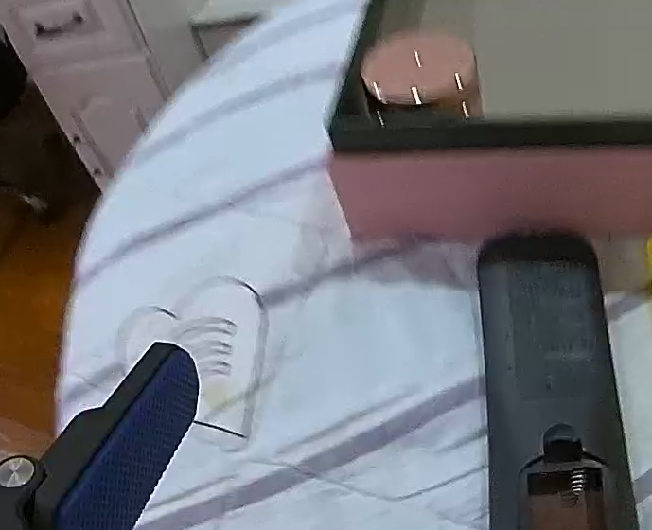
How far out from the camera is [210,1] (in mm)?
1015

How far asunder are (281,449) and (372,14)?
0.186 m

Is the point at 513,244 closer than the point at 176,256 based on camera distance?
Yes

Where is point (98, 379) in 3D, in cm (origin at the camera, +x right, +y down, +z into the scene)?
(-9.3, 4.8, 22.2)

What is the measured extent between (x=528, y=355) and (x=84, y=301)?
0.619 feet

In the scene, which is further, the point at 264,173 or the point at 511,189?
the point at 264,173

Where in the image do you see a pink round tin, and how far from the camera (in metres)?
[418, 75], 0.203 metres

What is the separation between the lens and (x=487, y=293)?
0.645 feet

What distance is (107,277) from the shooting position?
9.97 inches

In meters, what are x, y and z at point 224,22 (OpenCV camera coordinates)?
(-0.194, -0.423, 0.971)

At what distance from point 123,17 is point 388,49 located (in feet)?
2.492

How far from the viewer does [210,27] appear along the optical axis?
3.240ft

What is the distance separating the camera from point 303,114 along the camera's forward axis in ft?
0.947

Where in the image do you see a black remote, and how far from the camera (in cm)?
(555, 435), 15.7 cm

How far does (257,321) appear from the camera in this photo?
8.67 inches

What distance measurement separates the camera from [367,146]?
19.8 cm

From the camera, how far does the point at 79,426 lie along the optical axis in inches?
3.45

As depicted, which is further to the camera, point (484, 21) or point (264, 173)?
point (484, 21)

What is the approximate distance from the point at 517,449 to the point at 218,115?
0.229 meters
